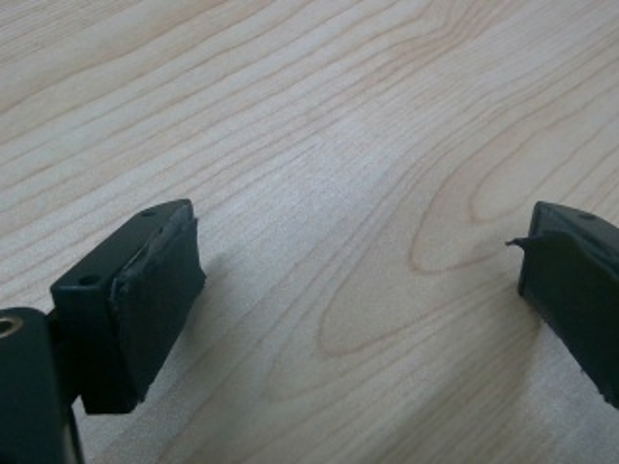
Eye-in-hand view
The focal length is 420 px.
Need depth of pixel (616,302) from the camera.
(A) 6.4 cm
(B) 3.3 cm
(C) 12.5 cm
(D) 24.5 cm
(A)
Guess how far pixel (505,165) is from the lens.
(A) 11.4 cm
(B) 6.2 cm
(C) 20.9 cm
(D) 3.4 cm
(A)
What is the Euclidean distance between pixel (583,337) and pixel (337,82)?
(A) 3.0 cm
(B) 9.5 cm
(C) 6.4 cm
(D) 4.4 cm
(B)
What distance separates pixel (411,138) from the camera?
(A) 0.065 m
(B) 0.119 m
(B)
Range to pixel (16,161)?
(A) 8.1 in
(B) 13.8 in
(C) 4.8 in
(C)
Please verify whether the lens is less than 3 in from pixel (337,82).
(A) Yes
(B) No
(B)
